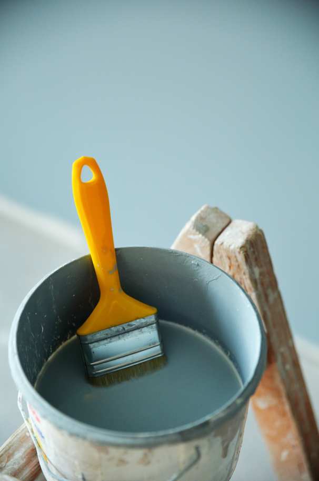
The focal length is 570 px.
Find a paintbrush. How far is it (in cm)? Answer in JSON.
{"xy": [115, 311], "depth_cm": 55.3}
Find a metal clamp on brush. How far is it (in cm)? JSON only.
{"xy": [121, 346], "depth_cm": 55.6}
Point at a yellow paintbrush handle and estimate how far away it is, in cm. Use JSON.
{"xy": [102, 251], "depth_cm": 52.4}
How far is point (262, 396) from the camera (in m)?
0.731
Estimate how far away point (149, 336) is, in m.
0.561
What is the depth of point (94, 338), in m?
0.541
